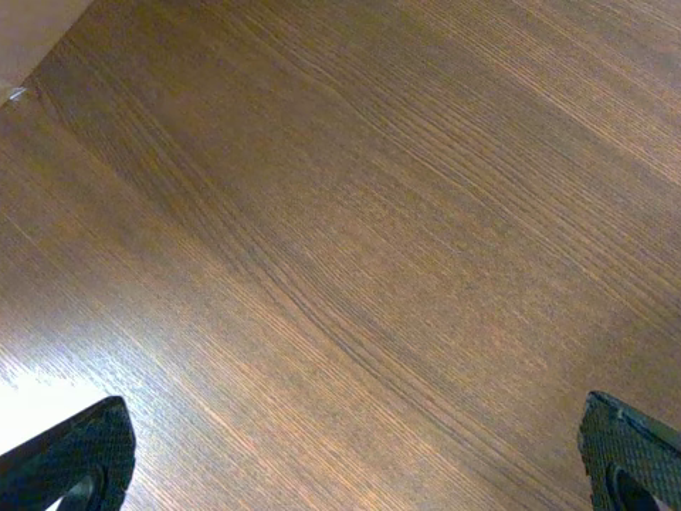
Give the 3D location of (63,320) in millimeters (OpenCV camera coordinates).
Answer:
(-241, 56, 410)

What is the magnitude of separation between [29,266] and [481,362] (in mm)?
402

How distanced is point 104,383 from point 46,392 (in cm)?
5.3

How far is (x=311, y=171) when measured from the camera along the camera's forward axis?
1.310 ft

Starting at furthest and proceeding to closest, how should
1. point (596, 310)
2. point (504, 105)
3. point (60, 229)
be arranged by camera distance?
point (60, 229), point (504, 105), point (596, 310)

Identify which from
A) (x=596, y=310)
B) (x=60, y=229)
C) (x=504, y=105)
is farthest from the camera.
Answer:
(x=60, y=229)

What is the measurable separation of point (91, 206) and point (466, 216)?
33.2 cm

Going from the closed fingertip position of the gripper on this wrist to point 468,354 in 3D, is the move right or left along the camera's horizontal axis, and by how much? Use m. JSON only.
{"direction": "right", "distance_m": 0.097}

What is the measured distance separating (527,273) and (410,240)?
0.313 ft

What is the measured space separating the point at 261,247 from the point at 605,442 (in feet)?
1.09

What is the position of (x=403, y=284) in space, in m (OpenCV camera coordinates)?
(0.051, 0.024, 0.371)

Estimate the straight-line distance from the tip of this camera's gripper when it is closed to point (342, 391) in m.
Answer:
0.28

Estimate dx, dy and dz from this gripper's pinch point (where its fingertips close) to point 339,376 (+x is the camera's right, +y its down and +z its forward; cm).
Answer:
(-0.4, 6.2, 27.1)

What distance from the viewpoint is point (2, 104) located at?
45.8cm

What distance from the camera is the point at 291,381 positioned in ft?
1.22

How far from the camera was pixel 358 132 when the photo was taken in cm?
39.9

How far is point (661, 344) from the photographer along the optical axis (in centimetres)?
33.4

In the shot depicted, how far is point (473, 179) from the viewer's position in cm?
37.7

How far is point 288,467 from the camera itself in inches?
14.19

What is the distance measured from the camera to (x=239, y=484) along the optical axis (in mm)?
364

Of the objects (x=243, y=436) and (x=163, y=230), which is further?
(x=163, y=230)

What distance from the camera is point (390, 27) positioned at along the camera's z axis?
0.41 m

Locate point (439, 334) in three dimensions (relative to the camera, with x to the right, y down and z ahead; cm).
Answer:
(7.8, 6.2, 36.0)

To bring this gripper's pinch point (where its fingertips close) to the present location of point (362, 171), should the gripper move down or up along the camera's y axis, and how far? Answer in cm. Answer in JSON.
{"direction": "up", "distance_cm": 10.6}

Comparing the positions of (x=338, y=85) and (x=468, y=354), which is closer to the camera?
(x=468, y=354)

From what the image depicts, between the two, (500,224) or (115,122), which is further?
(115,122)

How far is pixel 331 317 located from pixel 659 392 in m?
0.25
